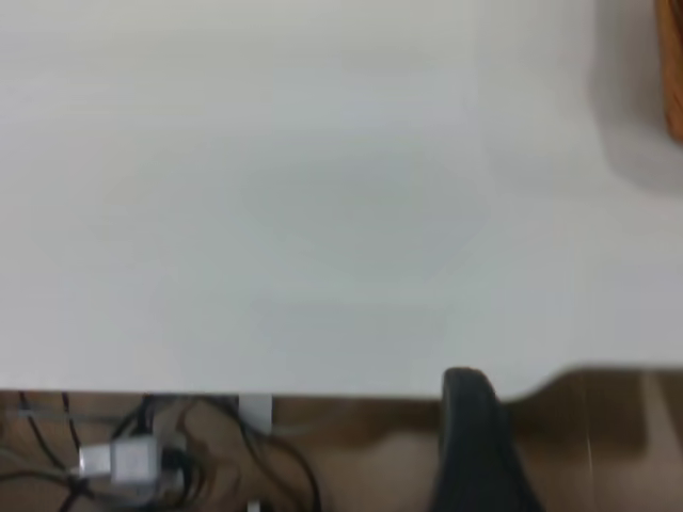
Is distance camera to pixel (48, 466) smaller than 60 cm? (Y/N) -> N
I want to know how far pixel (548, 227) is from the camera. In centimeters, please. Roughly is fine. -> 48 cm
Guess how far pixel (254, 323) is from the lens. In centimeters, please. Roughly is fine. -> 46 cm
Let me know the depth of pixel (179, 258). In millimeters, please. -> 472 mm
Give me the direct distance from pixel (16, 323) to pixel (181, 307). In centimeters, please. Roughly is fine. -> 11 cm
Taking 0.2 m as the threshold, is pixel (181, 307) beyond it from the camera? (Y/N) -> Y
